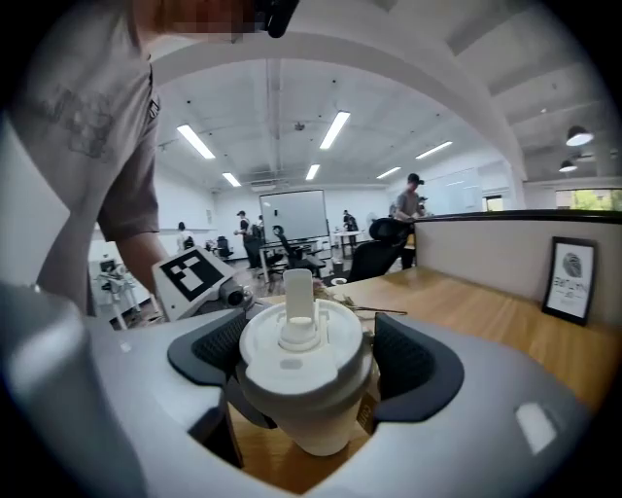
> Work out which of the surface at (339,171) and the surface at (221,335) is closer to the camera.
Of the surface at (339,171) and the surface at (221,335), the shallower in depth is the surface at (221,335).
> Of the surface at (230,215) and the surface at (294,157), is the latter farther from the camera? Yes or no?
No
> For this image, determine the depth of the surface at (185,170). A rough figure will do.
Seen from the camera, the surface at (185,170) lies at a depth of 3.4 m.
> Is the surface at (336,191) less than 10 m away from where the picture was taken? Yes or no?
Yes
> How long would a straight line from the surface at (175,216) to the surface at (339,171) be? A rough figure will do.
Between the surface at (175,216) and the surface at (339,171), the distance is 6.1 m.
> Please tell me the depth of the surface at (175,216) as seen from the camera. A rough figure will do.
From where the picture was taken, the surface at (175,216) is about 3.3 m away.
